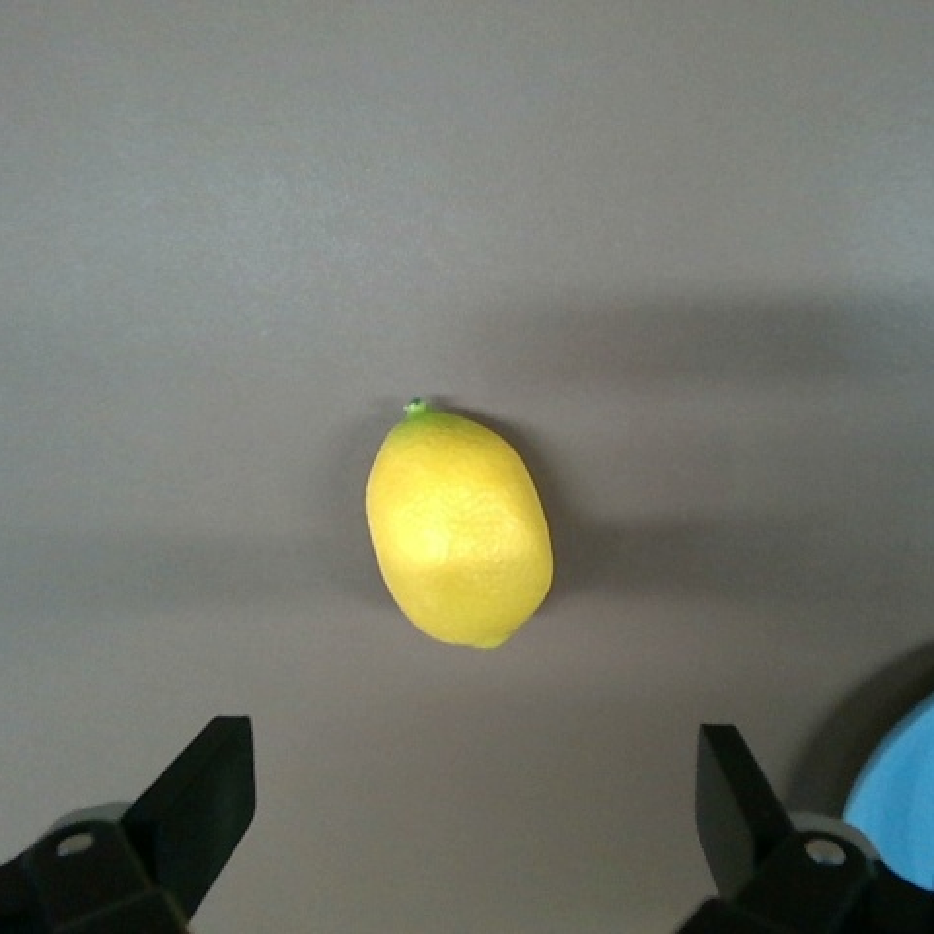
Prompt: What distance is the fruit at (458, 524) from the camera at (mm)? No need to be exact. Return JSON.
Response: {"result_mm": 250}

Prompt: Side offset from my fingertips to the fruit at (458, 524) (mm)? No need to be exact. Return JSON. Use signs: + is right.
Response: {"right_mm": -11}

